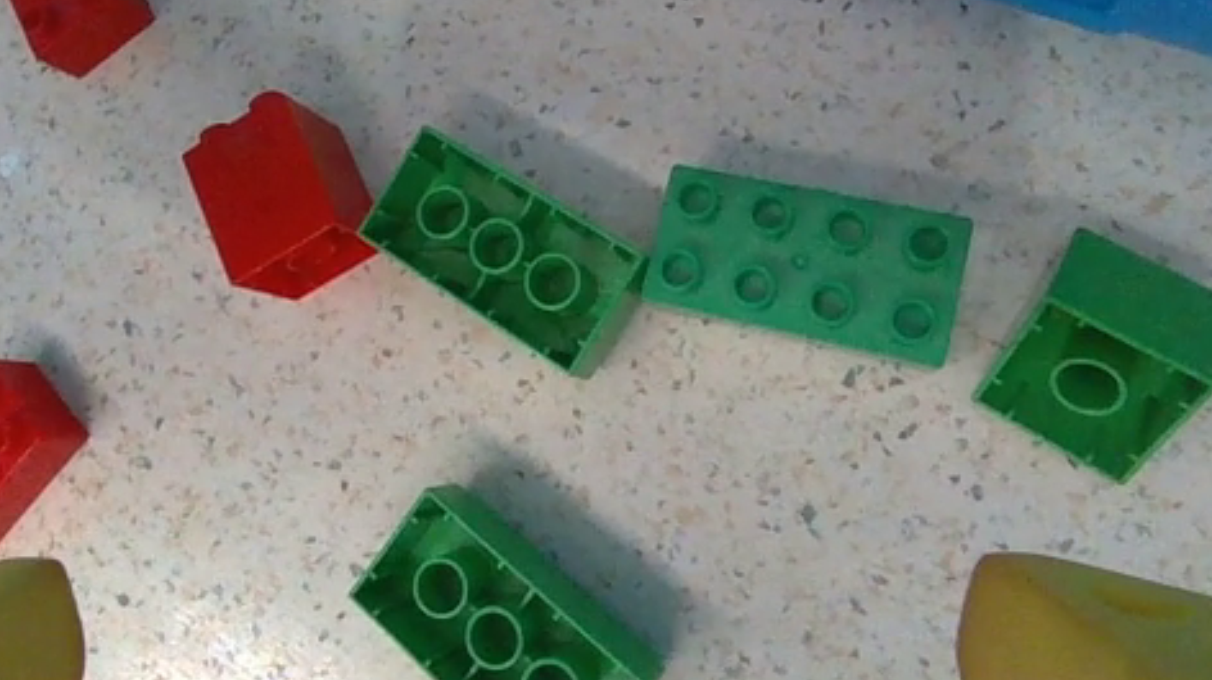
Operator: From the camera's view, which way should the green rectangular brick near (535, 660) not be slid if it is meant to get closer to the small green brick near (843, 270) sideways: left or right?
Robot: Left.
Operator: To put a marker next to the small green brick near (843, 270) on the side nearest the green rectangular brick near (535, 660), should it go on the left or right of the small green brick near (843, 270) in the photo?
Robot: Left.
